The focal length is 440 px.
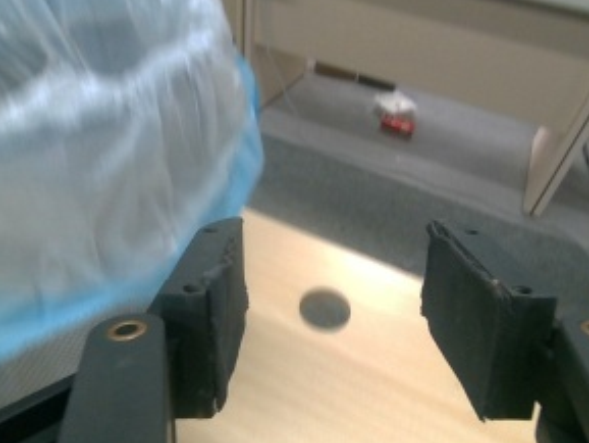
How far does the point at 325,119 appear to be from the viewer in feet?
6.202

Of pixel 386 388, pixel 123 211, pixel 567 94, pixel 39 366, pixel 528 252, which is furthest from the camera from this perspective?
pixel 528 252

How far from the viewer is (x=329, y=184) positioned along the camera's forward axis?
1.582 m

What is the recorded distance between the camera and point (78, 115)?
0.138 meters

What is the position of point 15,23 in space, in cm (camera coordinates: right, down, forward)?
(-18.3, -13.0, 28.8)

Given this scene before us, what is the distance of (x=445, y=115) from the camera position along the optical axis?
6.585 feet

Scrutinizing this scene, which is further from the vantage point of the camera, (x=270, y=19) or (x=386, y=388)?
(x=270, y=19)

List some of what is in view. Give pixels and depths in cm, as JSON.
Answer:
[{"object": "pale blue plastic liner", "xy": [37, 160], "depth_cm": 13.4}]

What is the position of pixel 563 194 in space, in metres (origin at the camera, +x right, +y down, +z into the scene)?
(1.011, -0.100, 1.656)

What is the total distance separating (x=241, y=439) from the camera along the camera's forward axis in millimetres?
333

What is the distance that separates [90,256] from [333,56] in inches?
59.15

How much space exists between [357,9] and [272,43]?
352mm

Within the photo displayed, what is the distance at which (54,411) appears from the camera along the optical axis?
0.064m

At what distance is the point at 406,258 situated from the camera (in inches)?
53.72

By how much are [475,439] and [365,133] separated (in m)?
1.593

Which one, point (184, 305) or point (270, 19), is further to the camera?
point (270, 19)

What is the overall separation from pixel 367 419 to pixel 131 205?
279mm

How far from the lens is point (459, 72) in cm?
137.9
